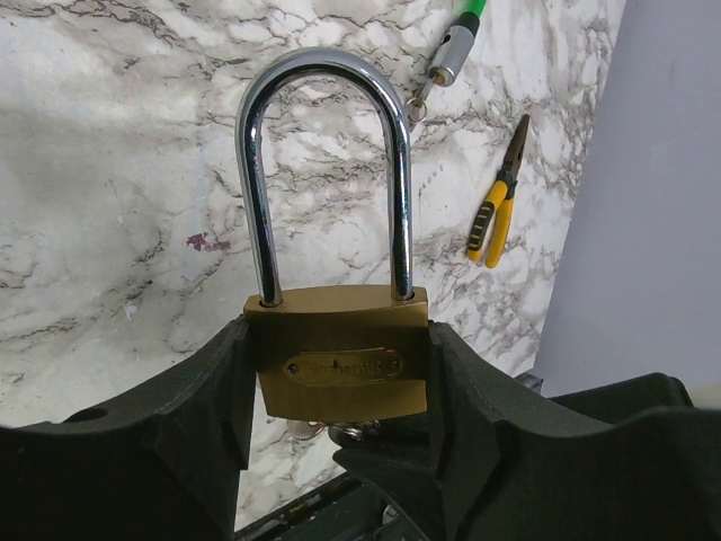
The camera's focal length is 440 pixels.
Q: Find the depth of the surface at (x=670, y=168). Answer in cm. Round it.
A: Maybe 59 cm.
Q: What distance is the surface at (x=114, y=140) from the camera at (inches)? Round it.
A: It's 7 in away.
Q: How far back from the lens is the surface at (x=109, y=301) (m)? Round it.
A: Close to 0.21 m.
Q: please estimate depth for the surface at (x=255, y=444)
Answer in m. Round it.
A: Roughly 0.30 m from the viewpoint.
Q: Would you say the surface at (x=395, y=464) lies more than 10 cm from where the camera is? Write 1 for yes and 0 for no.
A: 1
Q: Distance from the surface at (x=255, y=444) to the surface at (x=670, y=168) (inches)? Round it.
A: About 25 in apart.
